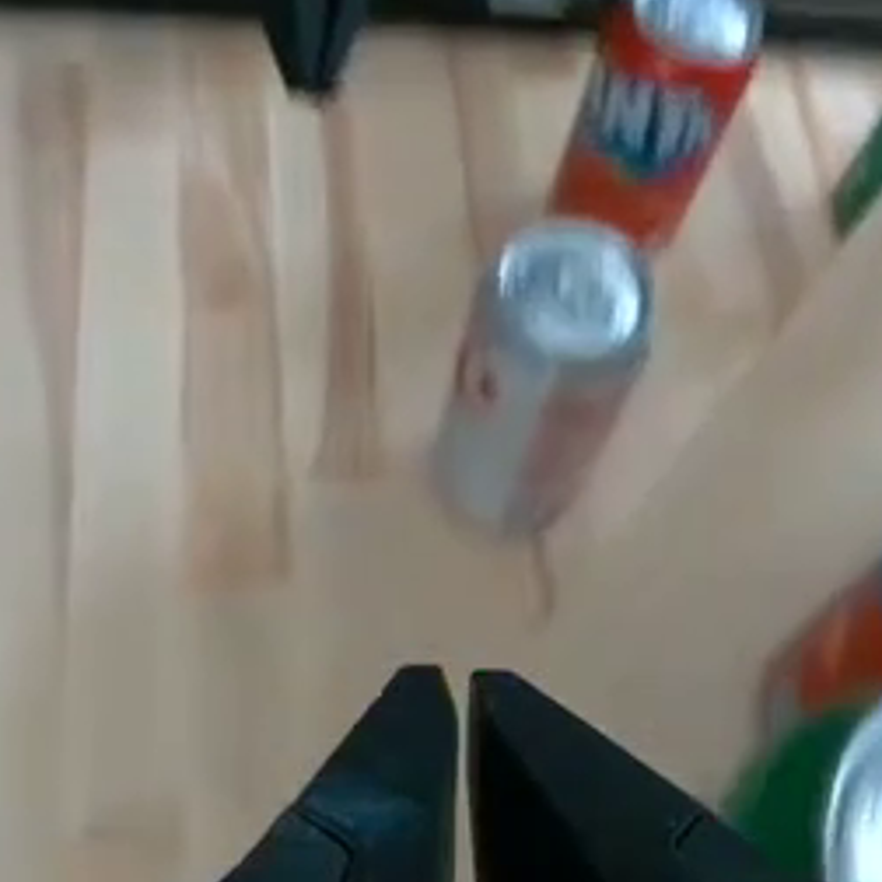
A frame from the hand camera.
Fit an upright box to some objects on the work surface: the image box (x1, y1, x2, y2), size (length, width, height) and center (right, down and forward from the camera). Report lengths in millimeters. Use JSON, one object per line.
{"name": "silver soda can", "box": [430, 217, 651, 536], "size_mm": [62, 58, 122], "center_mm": [31, -13, 433]}

